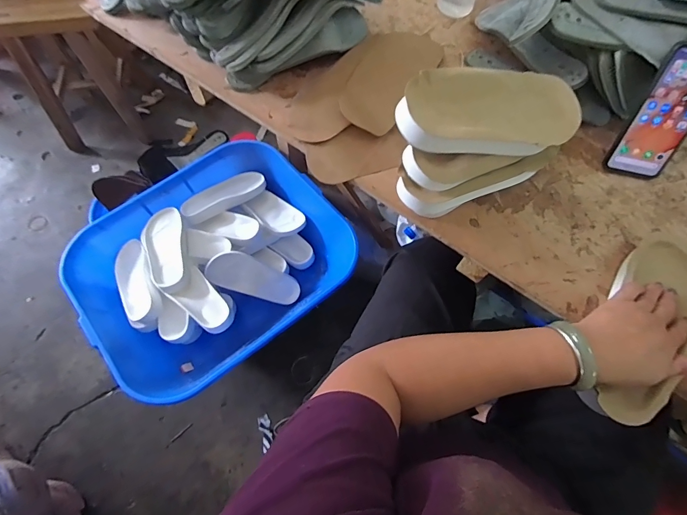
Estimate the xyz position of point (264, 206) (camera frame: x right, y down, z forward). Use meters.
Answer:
(-0.219, -0.141, 1.023)

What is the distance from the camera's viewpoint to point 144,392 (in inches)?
30.06

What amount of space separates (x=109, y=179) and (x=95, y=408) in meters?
0.66

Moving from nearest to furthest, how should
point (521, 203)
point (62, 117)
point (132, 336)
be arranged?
point (521, 203), point (132, 336), point (62, 117)

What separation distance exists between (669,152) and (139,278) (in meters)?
1.08

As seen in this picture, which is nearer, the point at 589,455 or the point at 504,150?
the point at 504,150

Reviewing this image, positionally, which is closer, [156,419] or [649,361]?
[649,361]

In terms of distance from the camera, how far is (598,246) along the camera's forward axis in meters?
0.49

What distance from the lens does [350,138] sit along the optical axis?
52.8 centimetres

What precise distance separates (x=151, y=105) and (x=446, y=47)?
131.6 cm

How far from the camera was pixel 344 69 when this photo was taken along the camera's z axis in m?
0.58

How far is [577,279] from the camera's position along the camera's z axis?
46.7cm

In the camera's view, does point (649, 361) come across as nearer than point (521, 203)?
Yes

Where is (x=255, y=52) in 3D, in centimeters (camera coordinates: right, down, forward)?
(-12.8, -29.8, 53.5)

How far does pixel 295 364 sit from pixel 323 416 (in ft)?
2.85

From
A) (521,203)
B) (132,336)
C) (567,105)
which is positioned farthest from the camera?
(132,336)

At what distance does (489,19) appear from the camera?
0.59 metres

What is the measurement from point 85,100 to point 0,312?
85.6cm

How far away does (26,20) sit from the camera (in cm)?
103.5

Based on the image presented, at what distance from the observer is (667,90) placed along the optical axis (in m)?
0.47

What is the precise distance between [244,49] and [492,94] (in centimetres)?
35.7

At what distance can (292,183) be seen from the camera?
1022 millimetres

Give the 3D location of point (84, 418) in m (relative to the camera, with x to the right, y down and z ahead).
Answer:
(-0.745, 0.464, 1.064)
